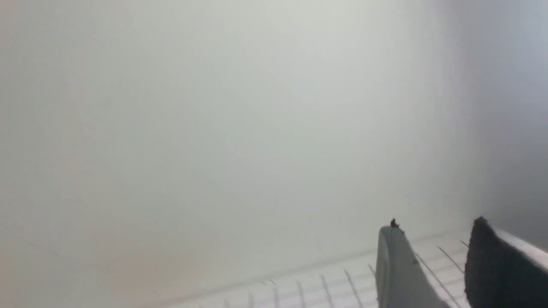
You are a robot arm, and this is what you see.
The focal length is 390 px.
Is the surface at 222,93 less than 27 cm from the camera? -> no
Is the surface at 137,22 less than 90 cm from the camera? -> yes
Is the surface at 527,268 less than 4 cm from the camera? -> no
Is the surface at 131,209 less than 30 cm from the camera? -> no
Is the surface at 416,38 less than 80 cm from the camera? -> yes
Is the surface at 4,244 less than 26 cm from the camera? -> no
